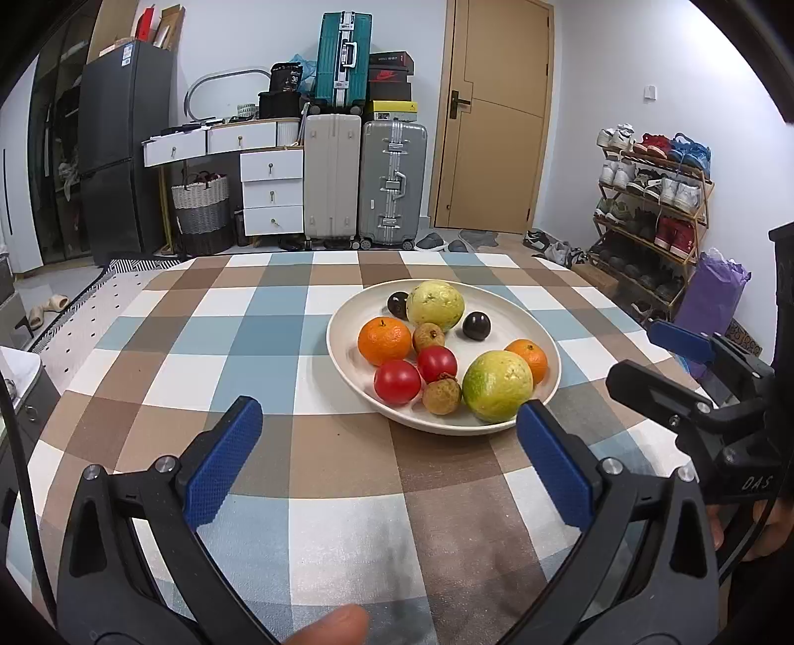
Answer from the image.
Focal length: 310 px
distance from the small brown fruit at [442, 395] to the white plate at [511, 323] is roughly 14.5 centimetres
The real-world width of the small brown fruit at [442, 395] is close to 2.6 centimetres.
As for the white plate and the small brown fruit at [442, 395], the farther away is the white plate.
